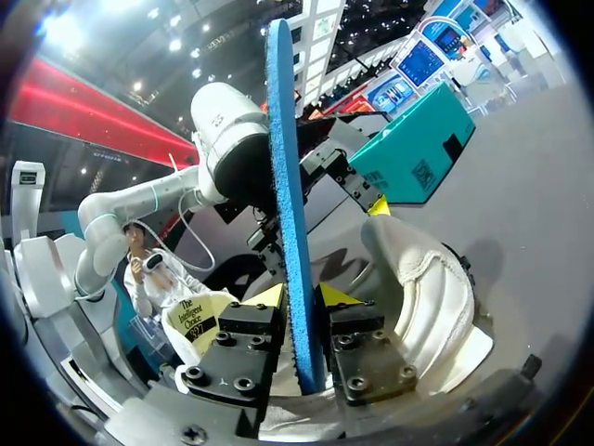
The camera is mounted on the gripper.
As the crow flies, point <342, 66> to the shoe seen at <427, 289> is 8.63 meters.
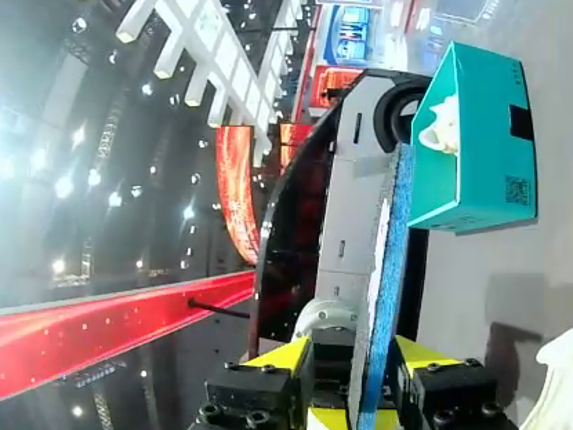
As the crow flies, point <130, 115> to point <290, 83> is 4.24 meters.
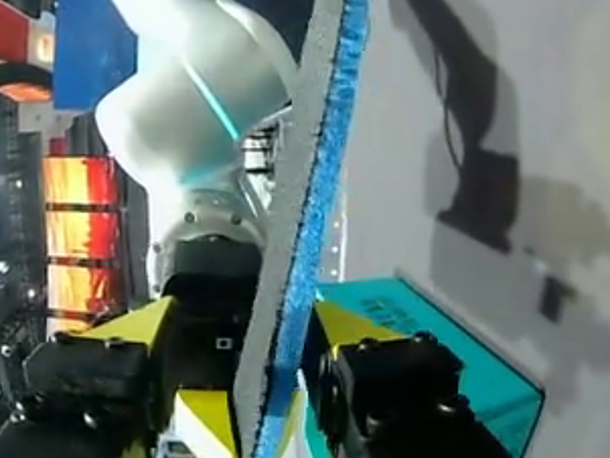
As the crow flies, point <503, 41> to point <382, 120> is 0.35 meters.
